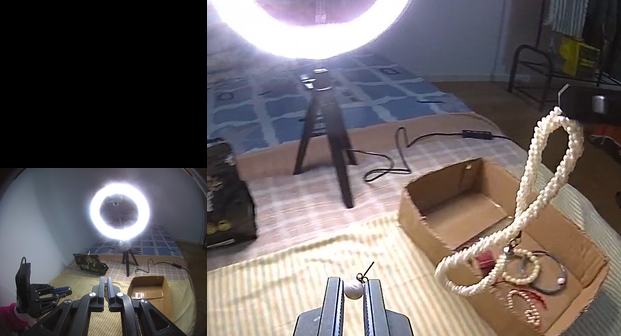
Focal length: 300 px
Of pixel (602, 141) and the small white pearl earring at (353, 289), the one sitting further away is pixel (602, 141).
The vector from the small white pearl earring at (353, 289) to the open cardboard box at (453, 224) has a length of 31 cm.
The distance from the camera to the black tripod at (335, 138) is 42 cm.
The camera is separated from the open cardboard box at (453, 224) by 42 cm.
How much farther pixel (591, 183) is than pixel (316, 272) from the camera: 92 cm.
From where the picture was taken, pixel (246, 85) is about 90 cm away.
